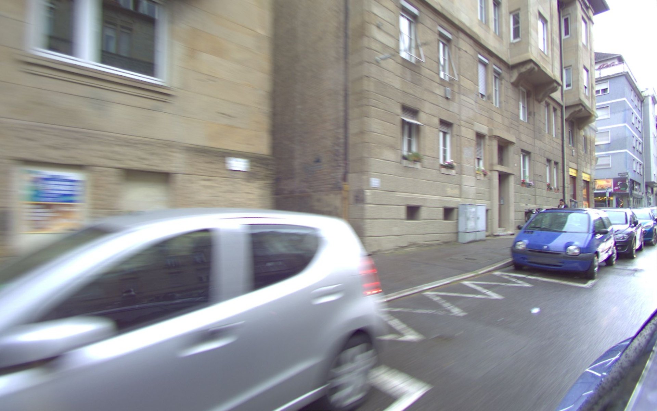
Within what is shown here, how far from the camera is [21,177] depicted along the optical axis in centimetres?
464

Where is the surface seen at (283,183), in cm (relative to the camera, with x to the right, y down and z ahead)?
(-144, -63, 1214)

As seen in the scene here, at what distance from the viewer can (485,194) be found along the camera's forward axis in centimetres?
1363

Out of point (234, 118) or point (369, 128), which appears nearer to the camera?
point (234, 118)

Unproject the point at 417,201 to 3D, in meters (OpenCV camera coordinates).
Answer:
(2.91, 0.01, 10.56)

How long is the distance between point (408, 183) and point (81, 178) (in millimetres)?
8136

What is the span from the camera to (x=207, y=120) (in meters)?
6.34

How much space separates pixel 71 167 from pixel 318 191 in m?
6.61

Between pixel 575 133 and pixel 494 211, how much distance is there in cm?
1482

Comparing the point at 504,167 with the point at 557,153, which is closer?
the point at 504,167

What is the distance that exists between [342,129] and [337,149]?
1.92ft

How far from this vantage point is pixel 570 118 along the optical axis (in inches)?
862

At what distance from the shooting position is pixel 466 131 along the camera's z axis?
1276 centimetres

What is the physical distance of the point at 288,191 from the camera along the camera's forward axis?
11880mm

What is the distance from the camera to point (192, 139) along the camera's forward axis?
20.1 feet

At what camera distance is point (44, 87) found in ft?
15.8

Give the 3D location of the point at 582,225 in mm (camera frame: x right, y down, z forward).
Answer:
(5914, 536, 7782)

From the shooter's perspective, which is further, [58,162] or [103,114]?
[103,114]

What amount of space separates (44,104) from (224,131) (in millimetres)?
2686

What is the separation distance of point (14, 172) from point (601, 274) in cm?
1071

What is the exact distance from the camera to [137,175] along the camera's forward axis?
5.68 m

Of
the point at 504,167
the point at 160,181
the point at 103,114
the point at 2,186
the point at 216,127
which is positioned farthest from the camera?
the point at 504,167

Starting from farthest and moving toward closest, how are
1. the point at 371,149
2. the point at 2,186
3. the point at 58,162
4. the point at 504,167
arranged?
the point at 504,167 → the point at 371,149 → the point at 58,162 → the point at 2,186
